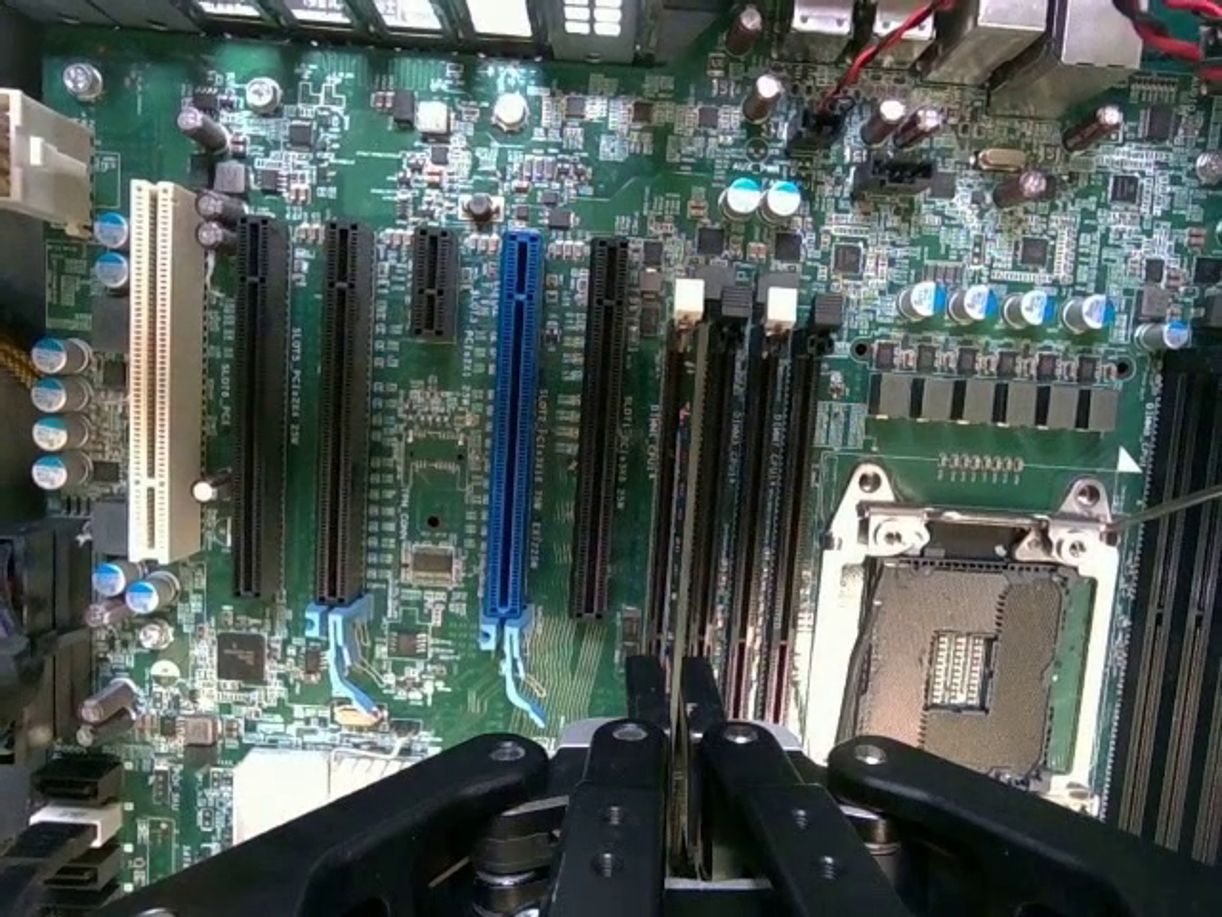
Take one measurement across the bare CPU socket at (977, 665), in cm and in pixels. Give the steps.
Real span ≈ 4.8 cm
Edge pixels: (866, 655), (1047, 672)
Span in the image = sqrt((1047 - 866)^2 + (672 - 655)^2) = 182 px
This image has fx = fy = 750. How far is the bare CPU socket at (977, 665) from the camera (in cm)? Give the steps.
Depth = focal length * real span / span in the image = 750 * 4.8 / 182 = 19.8 cm
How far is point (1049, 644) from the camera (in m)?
0.191
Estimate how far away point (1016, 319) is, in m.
0.180
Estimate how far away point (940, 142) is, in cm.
18.0
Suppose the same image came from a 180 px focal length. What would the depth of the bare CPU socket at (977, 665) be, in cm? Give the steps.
Depth = focal length * real span / span in the image = 180 * 4.8 / 182 = 4.7 cm
